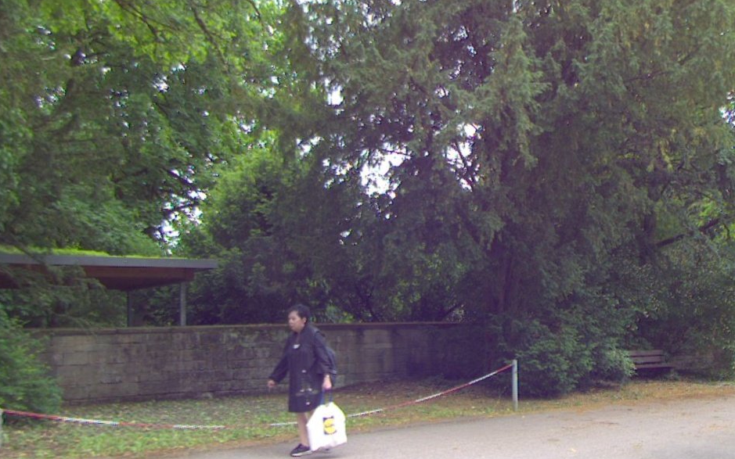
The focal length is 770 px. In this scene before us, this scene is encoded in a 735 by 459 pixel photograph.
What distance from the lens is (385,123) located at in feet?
40.3

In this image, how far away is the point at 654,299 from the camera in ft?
56.5

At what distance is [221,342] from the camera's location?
1425 cm

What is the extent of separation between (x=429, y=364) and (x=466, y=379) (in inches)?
81.2

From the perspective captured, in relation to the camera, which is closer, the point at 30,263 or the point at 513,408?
the point at 513,408

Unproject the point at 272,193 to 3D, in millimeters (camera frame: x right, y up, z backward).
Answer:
(-1872, 675, -15584)

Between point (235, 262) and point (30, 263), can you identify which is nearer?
point (30, 263)

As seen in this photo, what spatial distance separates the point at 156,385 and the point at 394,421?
5.51 metres

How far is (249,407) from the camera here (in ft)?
38.8

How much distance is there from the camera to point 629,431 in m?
9.20

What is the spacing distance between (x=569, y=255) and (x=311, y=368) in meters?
6.79

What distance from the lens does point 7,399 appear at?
9.81 metres

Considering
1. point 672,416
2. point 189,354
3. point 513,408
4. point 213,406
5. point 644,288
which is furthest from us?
point 644,288

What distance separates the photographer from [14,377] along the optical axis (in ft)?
32.5

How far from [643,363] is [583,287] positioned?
429cm

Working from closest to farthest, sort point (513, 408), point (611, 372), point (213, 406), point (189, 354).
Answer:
point (513, 408), point (213, 406), point (189, 354), point (611, 372)

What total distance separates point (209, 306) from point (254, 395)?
472cm

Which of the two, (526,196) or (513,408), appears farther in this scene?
(526,196)

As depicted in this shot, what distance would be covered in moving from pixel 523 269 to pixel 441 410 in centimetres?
412

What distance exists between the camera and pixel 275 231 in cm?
1588

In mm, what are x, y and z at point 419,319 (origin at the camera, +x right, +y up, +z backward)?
(1114, -1810, -16000)

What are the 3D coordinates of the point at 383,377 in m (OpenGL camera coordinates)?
(0.34, -2.85, -15.26)

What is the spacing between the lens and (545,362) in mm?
12941
